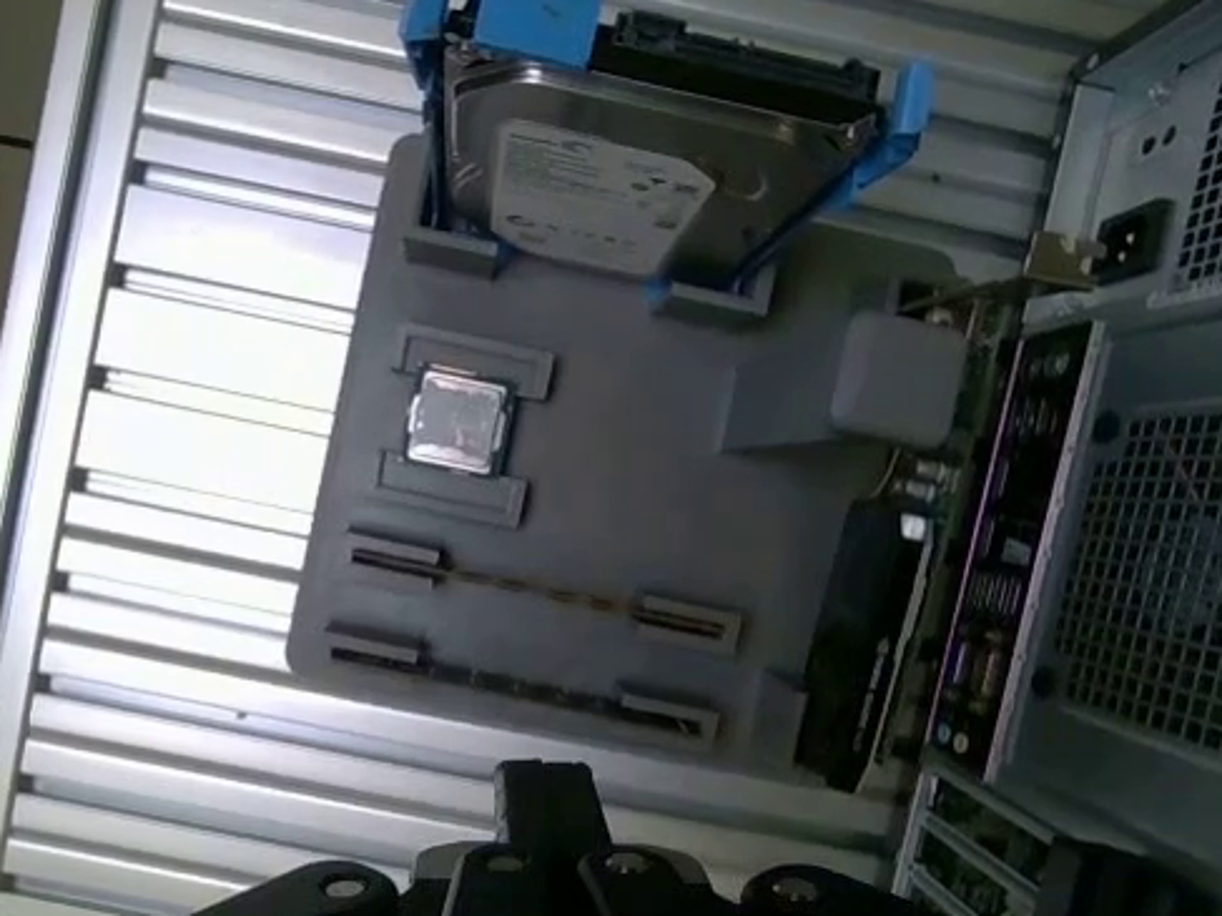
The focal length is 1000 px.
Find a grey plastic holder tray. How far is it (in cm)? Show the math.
Pixel: (618, 585)
Edges: (558, 734), (651, 300)
Size in the image = sqrt((651 - 558)^2 + (734 - 300)^2) = 444 px
Real size: about 16.6 cm
Distance = focal length * real size / size in the image = 1000 * 16.6 / 444 = 37.4 cm
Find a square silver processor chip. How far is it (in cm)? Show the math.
Pixel: (457, 410)
Edges: (409, 412), (505, 431)
Size in the image = sqrt((505 - 409)^2 + (431 - 412)^2) = 98 px
Real size: about 3.5 cm
Distance = focal length * real size / size in the image = 1000 * 3.5 / 98 = 35.7 cm
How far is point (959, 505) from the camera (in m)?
0.386
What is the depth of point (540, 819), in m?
0.146
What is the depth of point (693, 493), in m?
0.370
